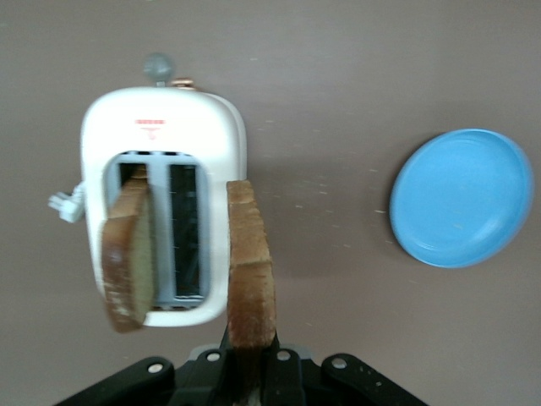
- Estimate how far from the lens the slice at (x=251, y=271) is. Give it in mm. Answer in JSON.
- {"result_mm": 131}
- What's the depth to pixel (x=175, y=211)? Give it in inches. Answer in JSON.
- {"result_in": 11.5}
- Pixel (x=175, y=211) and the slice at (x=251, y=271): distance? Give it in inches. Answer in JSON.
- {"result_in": 7.2}
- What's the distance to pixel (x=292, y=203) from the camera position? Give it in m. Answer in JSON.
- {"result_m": 0.455}
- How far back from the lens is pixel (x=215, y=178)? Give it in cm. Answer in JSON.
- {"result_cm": 27.6}
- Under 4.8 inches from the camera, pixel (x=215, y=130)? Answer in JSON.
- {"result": false}
